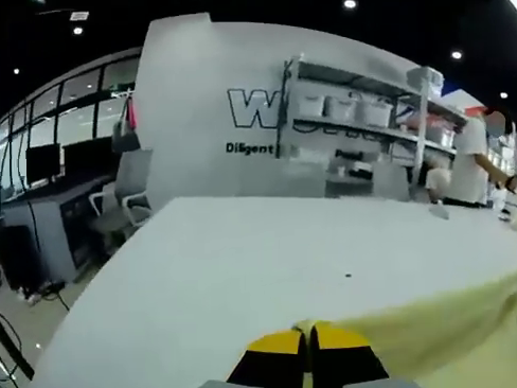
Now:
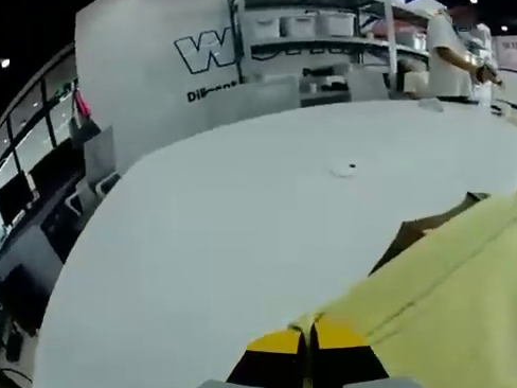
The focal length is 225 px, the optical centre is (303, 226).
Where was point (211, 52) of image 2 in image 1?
[258, 111]
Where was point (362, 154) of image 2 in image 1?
[361, 263]
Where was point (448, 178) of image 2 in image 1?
[422, 294]
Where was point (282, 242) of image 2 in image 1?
[286, 322]
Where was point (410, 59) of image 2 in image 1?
[436, 155]
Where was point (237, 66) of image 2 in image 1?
[278, 132]
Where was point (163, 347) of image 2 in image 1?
[192, 366]
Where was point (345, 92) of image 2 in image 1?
[369, 182]
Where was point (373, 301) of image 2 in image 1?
hidden
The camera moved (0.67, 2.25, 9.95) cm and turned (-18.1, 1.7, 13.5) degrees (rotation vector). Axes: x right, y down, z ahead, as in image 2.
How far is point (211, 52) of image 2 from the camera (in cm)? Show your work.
Same point in image 1: (258, 111)
Lens distortion: too large to triangulate
Depth by eye: about 165.2 cm
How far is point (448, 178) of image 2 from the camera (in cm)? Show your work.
Same point in image 1: (422, 294)
Lens distortion: too large to triangulate
Depth by eye: about 25.4 cm
